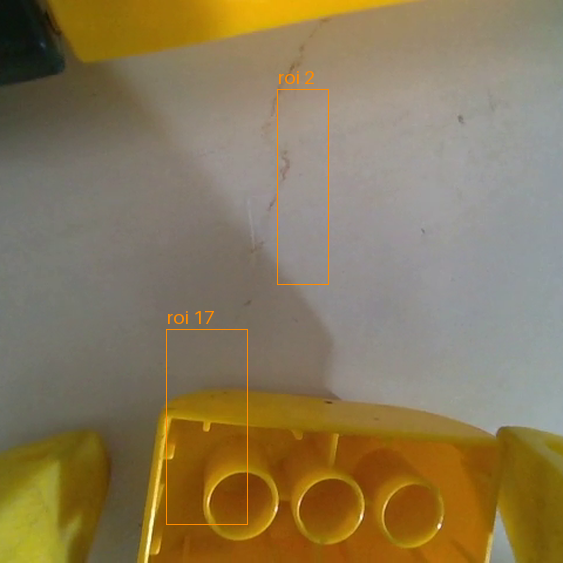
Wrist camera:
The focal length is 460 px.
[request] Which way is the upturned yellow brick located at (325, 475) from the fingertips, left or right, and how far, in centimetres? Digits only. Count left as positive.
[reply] -0.5
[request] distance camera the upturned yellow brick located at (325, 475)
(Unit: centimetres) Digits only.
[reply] 8.0
